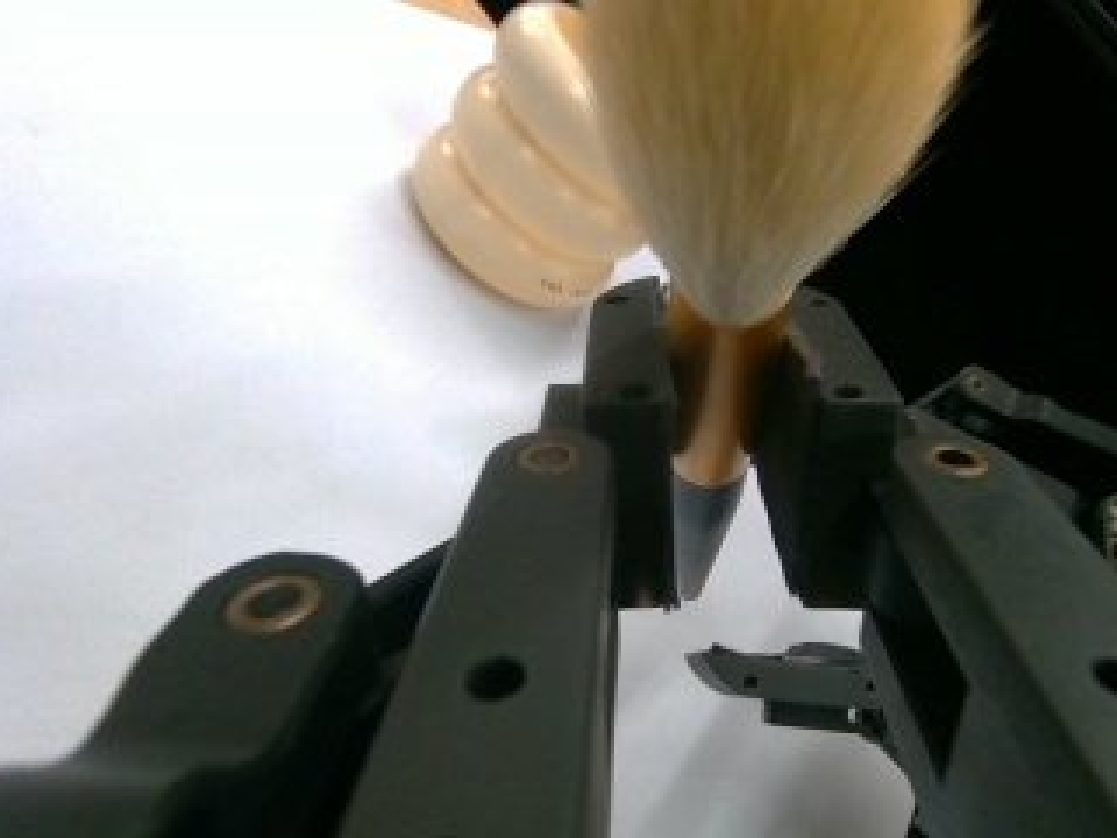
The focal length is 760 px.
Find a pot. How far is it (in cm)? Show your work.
Position in the image: (521, 193)
Endpoints: (483, 66), (555, 307)
Size in pixels = sqrt((555 - 483)^2 + (307 - 66)^2) = 252 px
Physical size ≈ 10.1 cm
Depth = focal length * physical size / size in pixels = 760 * 10.1 / 252 = 30.5 cm
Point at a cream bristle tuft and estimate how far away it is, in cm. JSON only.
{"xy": [766, 141], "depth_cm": 6.9}
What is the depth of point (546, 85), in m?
0.279
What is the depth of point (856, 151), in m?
0.070
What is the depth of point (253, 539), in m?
0.195
